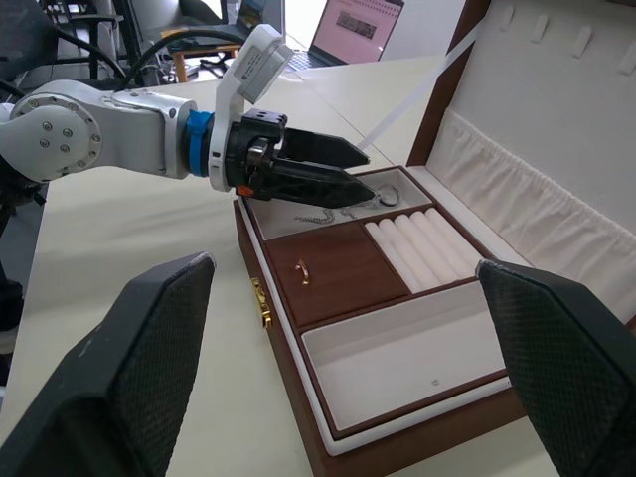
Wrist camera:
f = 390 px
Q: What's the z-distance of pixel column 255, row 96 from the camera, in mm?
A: I'd estimate 264 millimetres.
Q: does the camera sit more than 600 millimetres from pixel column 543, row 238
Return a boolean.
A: false
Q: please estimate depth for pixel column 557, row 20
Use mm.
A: Around 251 millimetres.
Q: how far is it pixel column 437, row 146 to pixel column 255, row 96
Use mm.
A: 184 millimetres
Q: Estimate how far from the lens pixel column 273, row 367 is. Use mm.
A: The camera is 273 millimetres from pixel column 273, row 367.
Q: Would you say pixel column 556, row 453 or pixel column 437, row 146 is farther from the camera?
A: Looks like pixel column 437, row 146.
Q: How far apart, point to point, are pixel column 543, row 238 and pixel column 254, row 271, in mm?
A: Roughly 209 millimetres.
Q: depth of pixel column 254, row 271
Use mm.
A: Close to 297 millimetres.
